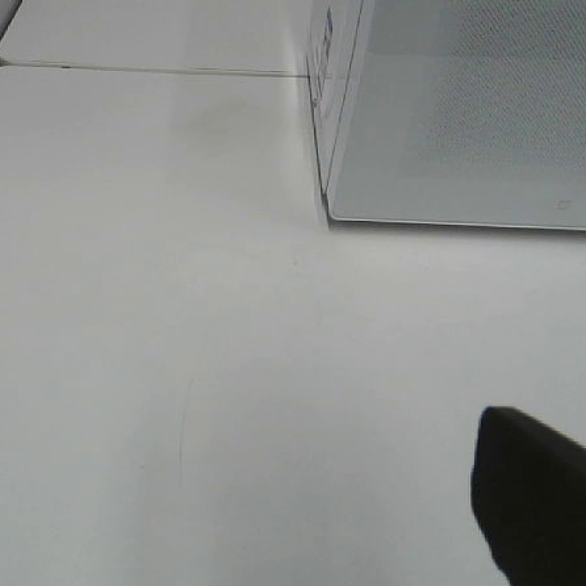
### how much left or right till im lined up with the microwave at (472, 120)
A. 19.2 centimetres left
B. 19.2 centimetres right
B.

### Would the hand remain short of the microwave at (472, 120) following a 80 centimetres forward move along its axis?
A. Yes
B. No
B.

